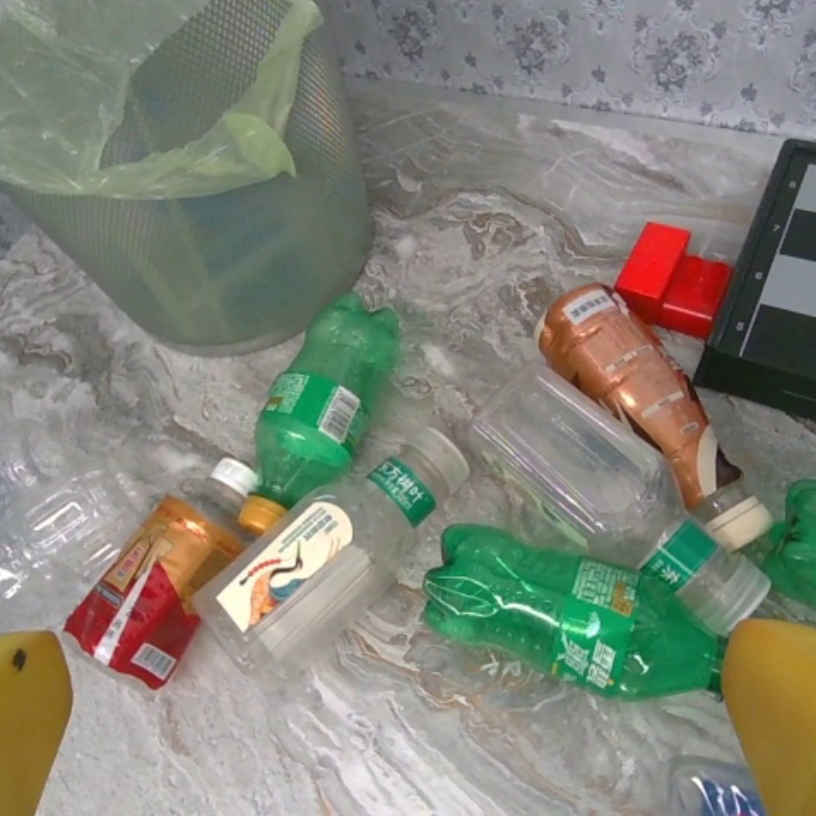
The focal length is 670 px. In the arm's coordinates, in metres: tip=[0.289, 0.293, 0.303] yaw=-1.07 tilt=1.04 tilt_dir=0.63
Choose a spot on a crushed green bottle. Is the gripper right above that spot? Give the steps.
Crushed green bottle: pixel (575, 616)
Spot straight below the gripper: (520, 789)
Error right in the image: about 0.036 m
Error up in the image: about 0.065 m
Image right, in the arm's axes = (cos(yaw), sin(yaw)) = (cos(-1.07), sin(-1.07)) = (0.480, -0.877)
Image up, in the arm's axes = (-sin(yaw), cos(yaw)) = (0.877, 0.480)
Move = error right * image right + error up * image up = 0.036 * (0.480, -0.877) + 0.065 * (0.877, 0.480) = (0.074, 0.000) m
New position = tip + move = (0.289, 0.293) + (0.074, 0.000) = (0.363, 0.293) m
Length of the move = sqrt(0.074^2 + 0.000^2) = 0.074 m
Lined up (within 0.02 m)? 0.074 >= 0.02, so no
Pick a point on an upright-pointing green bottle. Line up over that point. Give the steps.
Upright-pointing green bottle: pixel (331, 397)
Spot straight below the gripper: (520, 789)
Error right in the image: about -0.083 m
Error up in the image: about 0.200 m
Image right, in the arm's axes = (cos(yaw), sin(yaw)) = (cos(-1.07), sin(-1.07)) = (0.480, -0.877)
Image up, in the arm's axes = (-sin(yaw), cos(yaw)) = (0.877, 0.480)
Move = error right * image right + error up * image up = -0.083 * (0.480, -0.877) + 0.200 * (0.877, 0.480) = (0.136, 0.169) m
New position = tip + move = (0.289, 0.293) + (0.136, 0.169) = (0.425, 0.462) m
Length of the move = sqrt(0.136^2 + 0.169^2) = 0.217 m
Lined up before the move (within 0.02 m)? 0.217 >= 0.02, so no
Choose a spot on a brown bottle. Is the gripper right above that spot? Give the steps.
Brown bottle: pixel (630, 380)
Spot straight below the gripper: (520, 789)
Error right in the image: about 0.084 m
Error up in the image: about 0.188 m
Image right, in the arm's axes = (cos(yaw), sin(yaw)) = (cos(-1.07), sin(-1.07)) = (0.480, -0.877)
Image up, in the arm's axes = (-sin(yaw), cos(yaw)) = (0.877, 0.480)
Move = error right * image right + error up * image up = 0.084 * (0.480, -0.877) + 0.188 * (0.877, 0.480) = (0.205, 0.017) m
New position = tip + move = (0.289, 0.293) + (0.205, 0.017) = (0.494, 0.310) m
Length of the move = sqrt(0.205^2 + 0.017^2) = 0.206 m
Lined up (within 0.02 m)? 0.206 >= 0.02, so no
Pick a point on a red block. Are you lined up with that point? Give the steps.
Red block: pixel (673, 277)
Spot straight below the gripper: (520, 789)
Error right in the image: about 0.131 m
Error up in the image: about 0.282 m
Image right, in the arm's axes = (cos(yaw), sin(yaw)) = (cos(-1.07), sin(-1.07)) = (0.480, -0.877)
Image up, in the arm's axes = (-sin(yaw), cos(yaw)) = (0.877, 0.480)
Move = error right * image right + error up * image up = 0.131 * (0.480, -0.877) + 0.282 * (0.877, 0.480) = (0.310, 0.020) m
New position = tip + move = (0.289, 0.293) + (0.310, 0.020) = (0.599, 0.313) m
Length of the move = sqrt(0.310^2 + 0.020^2) = 0.311 m
Lined up (within 0.02 m)? 0.311 >= 0.02, so no
